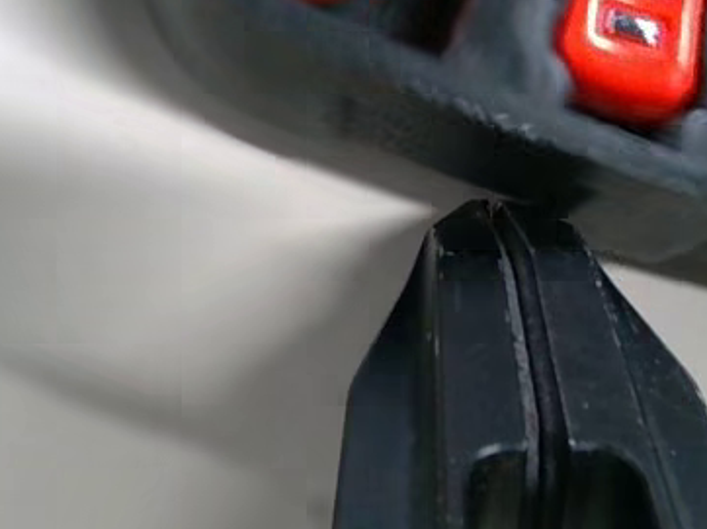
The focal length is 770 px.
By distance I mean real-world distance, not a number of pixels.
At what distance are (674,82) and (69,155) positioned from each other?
7.0 centimetres

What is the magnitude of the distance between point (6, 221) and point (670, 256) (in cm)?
8.1

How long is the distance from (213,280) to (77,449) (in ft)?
0.07

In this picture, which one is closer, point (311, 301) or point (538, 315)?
point (538, 315)

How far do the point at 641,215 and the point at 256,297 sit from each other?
0.147 ft

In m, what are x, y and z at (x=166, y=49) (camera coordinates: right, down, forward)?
(-0.023, -0.027, 0.096)

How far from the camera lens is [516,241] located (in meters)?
0.09

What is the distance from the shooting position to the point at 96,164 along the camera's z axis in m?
0.09

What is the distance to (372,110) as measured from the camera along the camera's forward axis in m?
0.08

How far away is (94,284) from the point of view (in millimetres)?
91

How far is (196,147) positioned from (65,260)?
0.02 m

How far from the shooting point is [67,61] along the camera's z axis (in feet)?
0.31

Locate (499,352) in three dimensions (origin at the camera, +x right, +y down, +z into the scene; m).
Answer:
(0.012, 0.007, 0.065)

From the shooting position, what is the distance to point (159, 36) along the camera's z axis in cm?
9.5

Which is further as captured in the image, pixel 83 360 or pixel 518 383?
pixel 83 360

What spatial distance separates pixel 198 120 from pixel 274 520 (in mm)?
48

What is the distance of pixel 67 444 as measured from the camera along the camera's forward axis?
0.09 meters

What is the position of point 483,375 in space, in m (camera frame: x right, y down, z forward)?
(0.011, 0.009, 0.063)

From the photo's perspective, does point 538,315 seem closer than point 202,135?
Yes

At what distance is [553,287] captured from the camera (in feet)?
0.24

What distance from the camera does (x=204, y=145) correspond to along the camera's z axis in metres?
0.10
